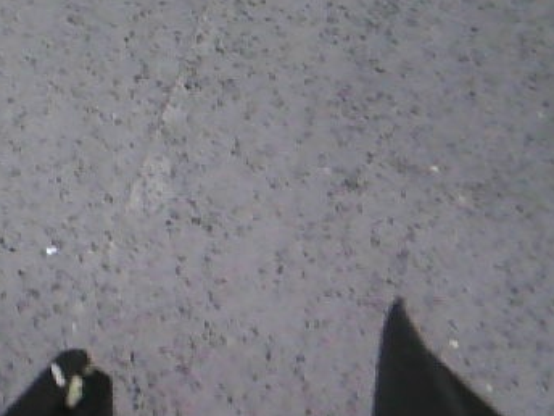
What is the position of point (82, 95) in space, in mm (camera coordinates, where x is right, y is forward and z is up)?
(-82, 328, 47)

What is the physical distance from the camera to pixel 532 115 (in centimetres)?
33.7

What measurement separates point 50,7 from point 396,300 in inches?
7.87

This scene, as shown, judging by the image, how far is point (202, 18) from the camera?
353mm

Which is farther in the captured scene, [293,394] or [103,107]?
[103,107]

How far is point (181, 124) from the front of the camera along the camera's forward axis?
324 mm

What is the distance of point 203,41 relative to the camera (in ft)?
1.136

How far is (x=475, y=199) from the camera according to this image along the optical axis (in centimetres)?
31.5

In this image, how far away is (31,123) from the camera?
0.320m

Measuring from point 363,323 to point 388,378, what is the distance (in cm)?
18.4

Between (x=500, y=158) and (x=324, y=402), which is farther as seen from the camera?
(x=500, y=158)

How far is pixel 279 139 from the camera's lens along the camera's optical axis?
1.061 feet

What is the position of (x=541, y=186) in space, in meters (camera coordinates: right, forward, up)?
(0.103, 0.320, 0.009)

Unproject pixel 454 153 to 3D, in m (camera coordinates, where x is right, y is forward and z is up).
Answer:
(0.071, 0.325, 0.022)

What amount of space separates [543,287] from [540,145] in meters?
0.063

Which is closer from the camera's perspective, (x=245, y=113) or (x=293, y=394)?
(x=293, y=394)

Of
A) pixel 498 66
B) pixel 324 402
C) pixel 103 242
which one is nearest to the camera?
pixel 324 402

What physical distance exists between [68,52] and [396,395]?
27.6cm

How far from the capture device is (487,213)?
12.28 inches

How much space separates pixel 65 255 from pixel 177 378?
64 millimetres

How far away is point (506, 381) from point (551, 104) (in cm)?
12.4

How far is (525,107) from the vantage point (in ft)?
1.110

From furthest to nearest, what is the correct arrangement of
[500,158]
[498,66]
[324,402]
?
[498,66] → [500,158] → [324,402]
